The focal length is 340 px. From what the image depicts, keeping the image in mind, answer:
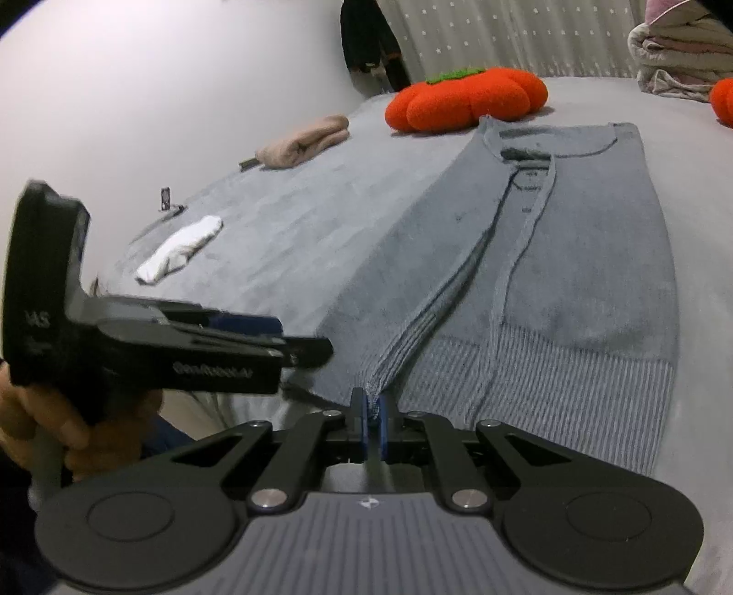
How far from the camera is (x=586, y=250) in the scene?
199 millimetres

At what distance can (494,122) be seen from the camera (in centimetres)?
47.7

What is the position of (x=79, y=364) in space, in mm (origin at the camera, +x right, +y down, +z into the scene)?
(-131, 21, 113)

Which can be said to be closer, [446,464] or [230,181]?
[446,464]

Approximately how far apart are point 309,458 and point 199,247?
0.584 meters

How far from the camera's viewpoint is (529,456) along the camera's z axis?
0.236 feet

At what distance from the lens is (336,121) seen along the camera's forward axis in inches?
33.17

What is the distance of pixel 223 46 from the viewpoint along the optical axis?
1.481 m

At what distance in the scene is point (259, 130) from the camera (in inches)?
72.28

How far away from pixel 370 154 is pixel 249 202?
27.4 centimetres

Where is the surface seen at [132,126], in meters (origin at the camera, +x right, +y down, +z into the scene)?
(-1.221, -0.985, 1.247)

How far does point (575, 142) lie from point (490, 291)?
0.324 meters

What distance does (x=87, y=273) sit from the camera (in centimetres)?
122.8

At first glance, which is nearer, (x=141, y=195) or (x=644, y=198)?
(x=644, y=198)

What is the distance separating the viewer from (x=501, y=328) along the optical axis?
176 millimetres

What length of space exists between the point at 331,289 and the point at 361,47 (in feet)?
8.950

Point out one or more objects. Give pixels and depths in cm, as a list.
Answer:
- grey sweater [550, 275]: 19.4 cm

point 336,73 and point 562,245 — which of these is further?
point 336,73
